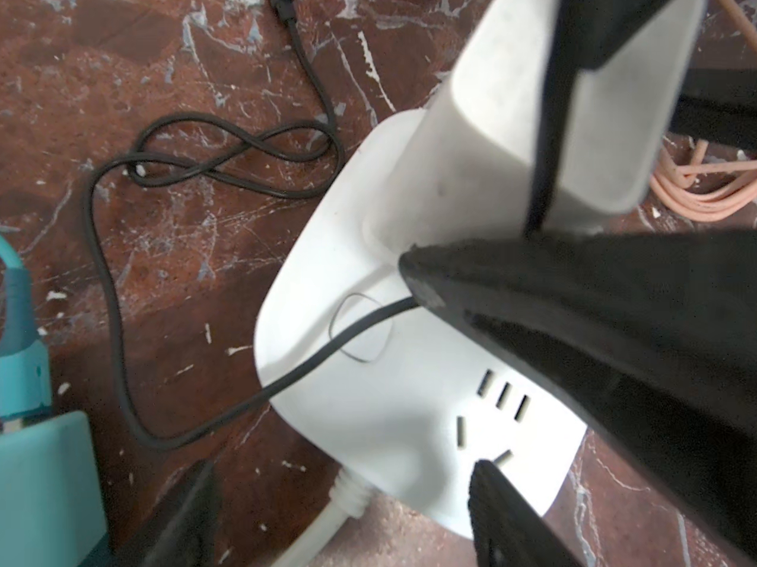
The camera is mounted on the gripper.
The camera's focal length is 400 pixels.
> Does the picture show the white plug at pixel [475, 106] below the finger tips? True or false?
False
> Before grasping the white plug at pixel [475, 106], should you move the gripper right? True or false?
True
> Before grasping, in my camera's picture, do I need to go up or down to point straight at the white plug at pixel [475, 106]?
Up
